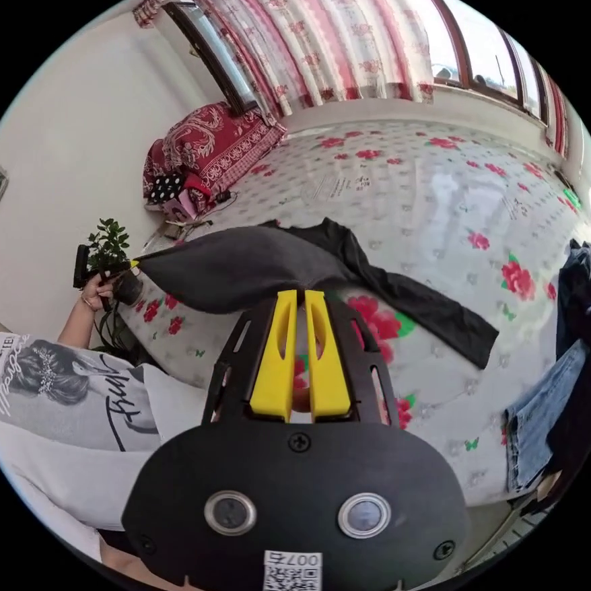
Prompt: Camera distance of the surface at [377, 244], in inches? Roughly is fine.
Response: around 23 inches

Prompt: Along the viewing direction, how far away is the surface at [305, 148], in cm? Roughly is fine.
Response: around 124 centimetres

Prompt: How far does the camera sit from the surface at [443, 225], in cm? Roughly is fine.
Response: around 52 centimetres

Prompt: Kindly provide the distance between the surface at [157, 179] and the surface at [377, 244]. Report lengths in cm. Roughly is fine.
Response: around 167 centimetres

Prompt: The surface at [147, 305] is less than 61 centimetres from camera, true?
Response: no

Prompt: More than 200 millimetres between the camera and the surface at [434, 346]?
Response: yes

